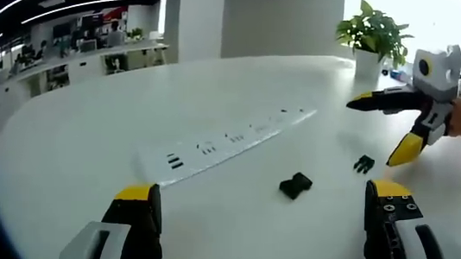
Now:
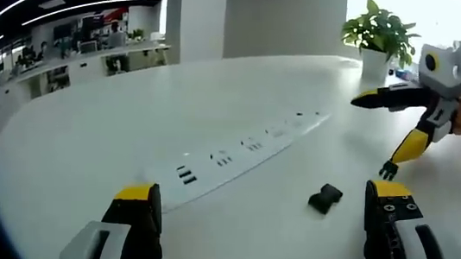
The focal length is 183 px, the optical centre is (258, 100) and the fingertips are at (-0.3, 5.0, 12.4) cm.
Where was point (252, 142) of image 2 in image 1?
[235, 135]
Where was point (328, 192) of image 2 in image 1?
[299, 180]
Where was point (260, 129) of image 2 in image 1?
[244, 124]
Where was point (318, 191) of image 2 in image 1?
[290, 178]
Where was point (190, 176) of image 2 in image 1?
[177, 162]
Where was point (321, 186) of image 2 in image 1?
[293, 174]
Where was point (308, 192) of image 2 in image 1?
[280, 180]
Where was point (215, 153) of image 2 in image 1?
[201, 143]
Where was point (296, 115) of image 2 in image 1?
[281, 111]
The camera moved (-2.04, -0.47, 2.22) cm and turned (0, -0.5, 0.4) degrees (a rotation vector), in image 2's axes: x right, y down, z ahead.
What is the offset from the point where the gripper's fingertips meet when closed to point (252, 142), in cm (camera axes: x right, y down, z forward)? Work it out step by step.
Match in image 1: (235, 135)
Lens distortion: small
Corrected for the turn = (235, 135) rotated by (0, 0.5, -0.4) degrees = (237, 135)
Shift in x = 237 - 252 = -15 px
Pixels from centre = 237 - 258 = -21 px
Depth = (focal length × move right - pixels from centre × move ahead) / shift = (183 × (-2.04) - (-21) × 2.22) / (-15) = (-373.32 - (-46.62)) / (-15) = -326.7 / (-15) = 21.8 cm
Right of the camera = (x - centre x) × depth / focal length = (252 - 258) × 21.8 / 183 = -0.7 cm
Down from the camera = (y - centre y) × depth / focal length = (142 - 100) × 21.8 / 183 = 5.0 cm
From the fingertips = (right, down, depth) - fingertips = (-0.7, 5.0, 21.8) - (-0.3, 5.0, 12.4) = (-0.4, 0.0, 9.4) cm
Between the fingers? no
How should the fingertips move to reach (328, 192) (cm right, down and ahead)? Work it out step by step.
Match in image 1: (299, 180)
Lens distortion: too large to triangulate
Estimated depth ≈ 14.0 cm
Right of the camera ≈ 6.2 cm
Down from the camera ≈ 8.1 cm
From the fingertips = (right, down, depth) - fingertips = (6.2, 8.1, 14.0) - (-0.3, 5.0, 12.4) = (6.5, 3.1, 1.6) cm
Between the fingers? no
